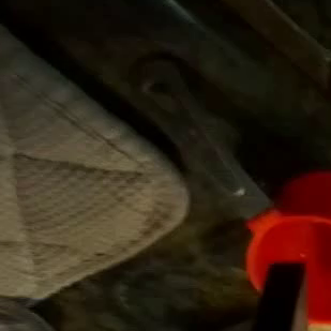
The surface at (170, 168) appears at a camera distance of 0.305 meters.
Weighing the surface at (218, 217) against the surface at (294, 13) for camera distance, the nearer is the surface at (218, 217).
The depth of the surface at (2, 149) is 0.305 meters.
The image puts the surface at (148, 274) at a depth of 0.370 meters.
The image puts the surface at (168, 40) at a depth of 0.276 meters.
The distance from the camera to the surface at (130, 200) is 0.316 meters.
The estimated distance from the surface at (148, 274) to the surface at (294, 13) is 0.181 meters.
